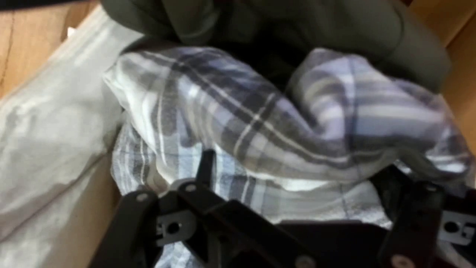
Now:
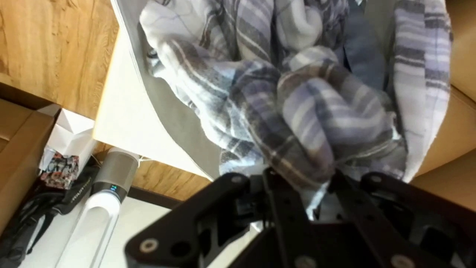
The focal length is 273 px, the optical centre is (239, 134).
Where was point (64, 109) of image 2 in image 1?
out of view
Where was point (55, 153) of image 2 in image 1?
out of view
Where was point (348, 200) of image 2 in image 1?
on the gripper
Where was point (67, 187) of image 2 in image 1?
out of view
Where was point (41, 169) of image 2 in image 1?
out of view
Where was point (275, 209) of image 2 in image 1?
on the gripper
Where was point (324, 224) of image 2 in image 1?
on the gripper
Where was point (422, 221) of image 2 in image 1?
on the gripper
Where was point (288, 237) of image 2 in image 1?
on the gripper
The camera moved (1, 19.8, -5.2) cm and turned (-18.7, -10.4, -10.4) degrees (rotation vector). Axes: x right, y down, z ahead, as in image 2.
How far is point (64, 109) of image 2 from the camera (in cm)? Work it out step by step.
In image 1: out of view, so can't triangulate
Depth by eye ≈ 154.4 cm
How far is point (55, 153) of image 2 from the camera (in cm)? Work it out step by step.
In image 1: out of view, so can't triangulate
Depth by eye ≈ 154.7 cm
